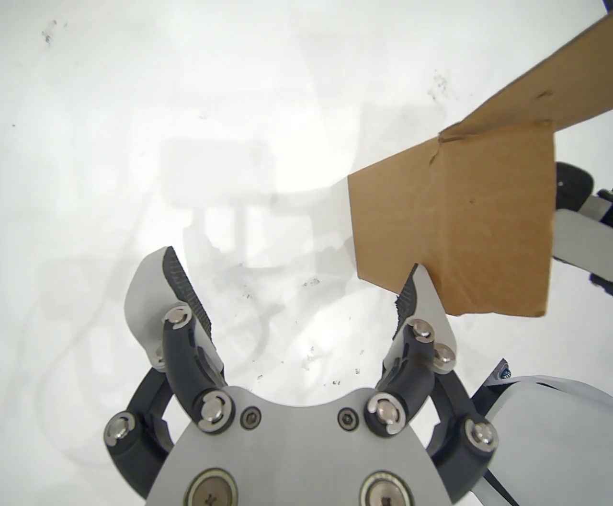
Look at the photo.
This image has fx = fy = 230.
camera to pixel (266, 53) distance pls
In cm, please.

14.1cm.

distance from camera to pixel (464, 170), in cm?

8.8cm.

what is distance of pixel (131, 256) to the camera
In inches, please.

5.4in.

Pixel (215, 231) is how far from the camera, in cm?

14.8cm.

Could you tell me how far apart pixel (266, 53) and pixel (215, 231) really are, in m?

0.119m.

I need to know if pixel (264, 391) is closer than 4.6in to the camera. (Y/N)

N.

